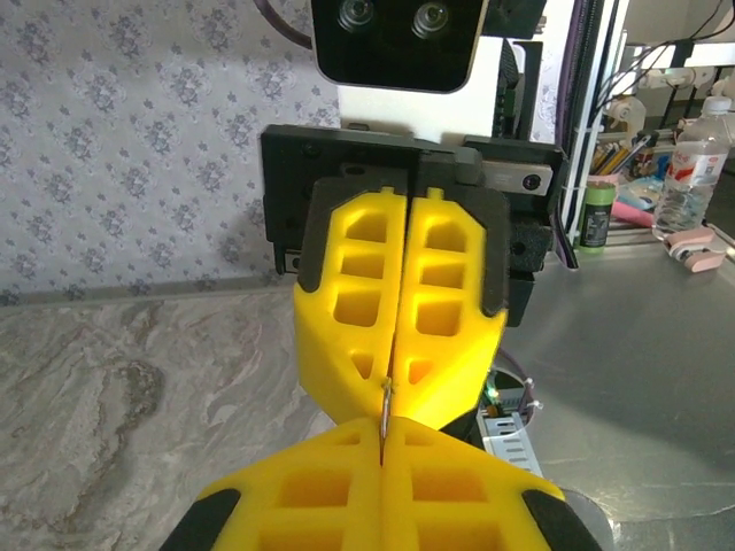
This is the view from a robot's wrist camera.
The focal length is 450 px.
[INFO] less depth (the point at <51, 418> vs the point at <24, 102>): The point at <51, 418>
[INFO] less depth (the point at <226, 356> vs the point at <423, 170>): The point at <423, 170>
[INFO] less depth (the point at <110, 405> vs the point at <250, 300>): The point at <110, 405>
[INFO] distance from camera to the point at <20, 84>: 59.4 centimeters
